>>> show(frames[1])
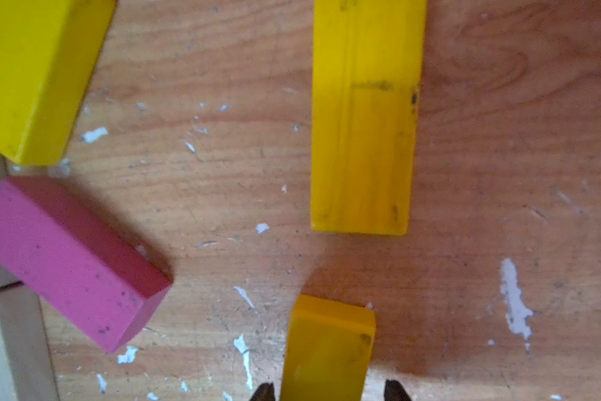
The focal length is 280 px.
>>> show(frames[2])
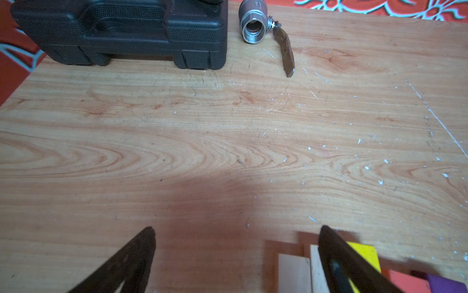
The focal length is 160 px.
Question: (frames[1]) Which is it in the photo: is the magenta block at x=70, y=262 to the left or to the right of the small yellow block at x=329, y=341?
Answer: left

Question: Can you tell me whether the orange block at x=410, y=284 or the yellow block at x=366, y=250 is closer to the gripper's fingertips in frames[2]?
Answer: yellow block

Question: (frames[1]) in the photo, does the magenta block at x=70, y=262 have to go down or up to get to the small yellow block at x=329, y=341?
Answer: down

